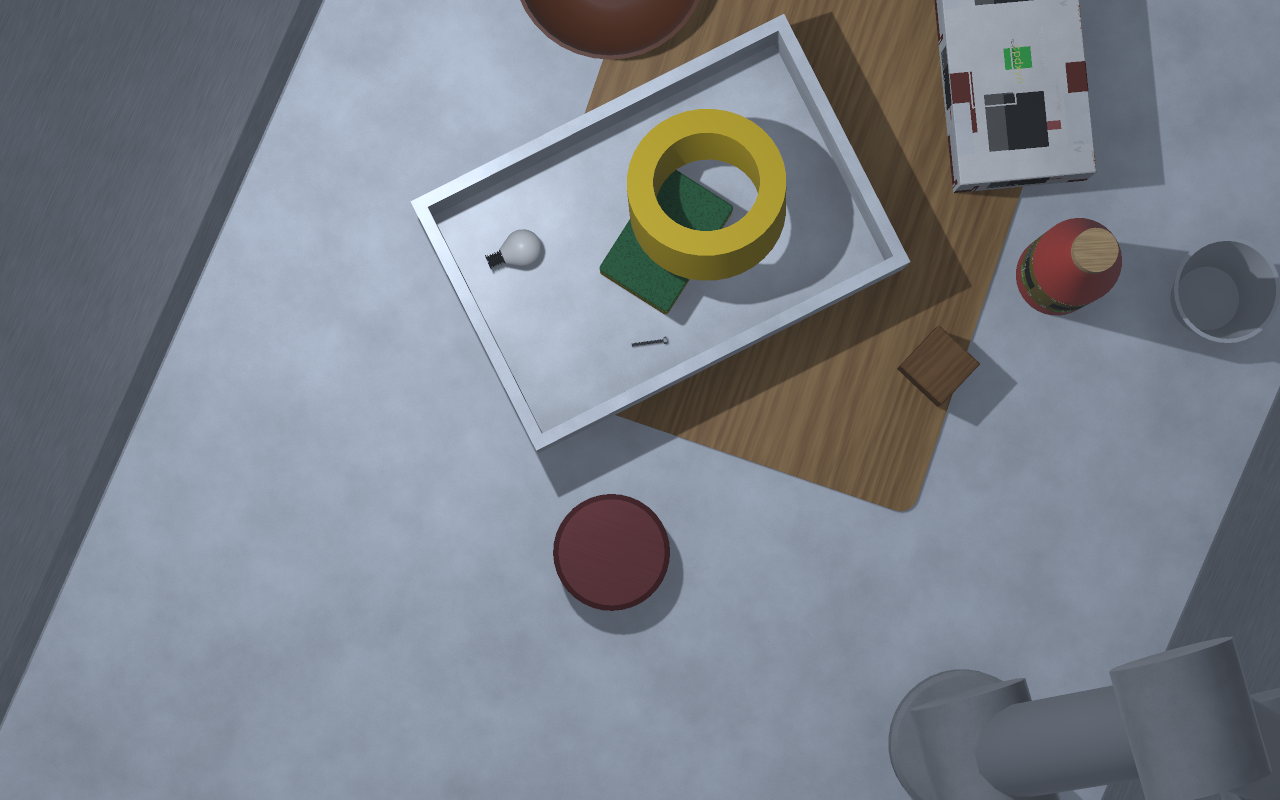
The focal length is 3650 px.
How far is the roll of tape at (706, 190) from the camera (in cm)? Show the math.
Actual size: about 12.3 cm
Edge pixels: (706, 109), (706, 280)
Size in the image = 280 - 109 = 171 px
Depth = focal length * actual size / size in the image = 3650 * 12.3 / 171 = 262.5 cm
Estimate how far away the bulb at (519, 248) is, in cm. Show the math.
Actual size: about 4.1 cm
Edge pixels: (489, 264), (538, 240)
Size in the image = sqrt((538 - 489)^2 + (264 - 240)^2) = 55 px
Depth = focal length * actual size / size in the image = 3650 * 4.1 / 55 = 272.1 cm
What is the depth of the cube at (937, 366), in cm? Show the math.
Actual size: about 4.4 cm
Edge pixels: (918, 387), (959, 344)
Size in the image = sqrt((959 - 918)^2 + (387 - 344)^2) = 59 px
Depth = focal length * actual size / size in the image = 3650 * 4.4 / 59 = 272.2 cm
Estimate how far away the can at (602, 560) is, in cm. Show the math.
Actual size: about 8.4 cm
Edge pixels: (570, 593), (652, 511)
Size in the image = sqrt((652 - 570)^2 + (593 - 511)^2) = 116 px
Depth = focal length * actual size / size in the image = 3650 * 8.4 / 116 = 264.3 cm
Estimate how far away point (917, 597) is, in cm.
268.6
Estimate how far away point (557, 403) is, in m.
2.69
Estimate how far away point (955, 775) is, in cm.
246.8
